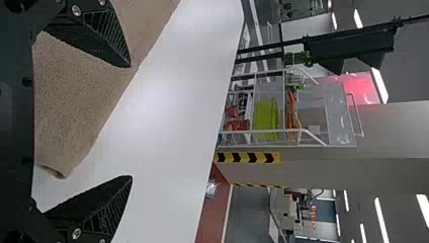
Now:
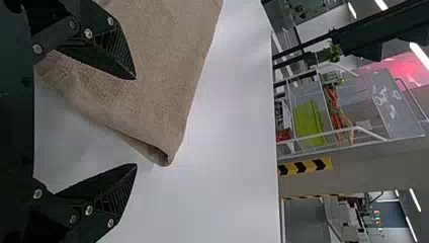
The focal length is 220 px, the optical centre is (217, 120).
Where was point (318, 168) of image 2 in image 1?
[267, 161]
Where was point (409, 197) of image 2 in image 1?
[342, 198]
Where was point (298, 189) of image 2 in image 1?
[247, 178]
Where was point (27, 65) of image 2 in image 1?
on the gripper
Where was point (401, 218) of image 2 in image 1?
[332, 214]
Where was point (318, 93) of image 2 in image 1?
[280, 93]
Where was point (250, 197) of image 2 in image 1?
[179, 171]
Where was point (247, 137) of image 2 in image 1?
[189, 120]
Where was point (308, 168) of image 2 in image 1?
[258, 159]
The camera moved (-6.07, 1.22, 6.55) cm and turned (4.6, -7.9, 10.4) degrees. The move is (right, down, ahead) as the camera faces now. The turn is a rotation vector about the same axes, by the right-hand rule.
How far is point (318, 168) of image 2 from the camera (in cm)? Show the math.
Match in image 1: (267, 161)
Lens distortion: small
With the camera's turn undone = (267, 161) rotated by (-4.6, 7.9, -10.4) degrees = (310, 169)
Parallax in x = 310 - 318 = -8 px, too small to triangulate
Depth: about 222.5 cm
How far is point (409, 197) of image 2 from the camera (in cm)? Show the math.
Match in image 1: (342, 198)
Lens distortion: small
With the camera's turn undone = (342, 198) rotated by (-4.6, 7.9, -10.4) degrees = (406, 197)
Parallax in x = 406 - 409 = -3 px, too small to triangulate
Depth: about 887.1 cm
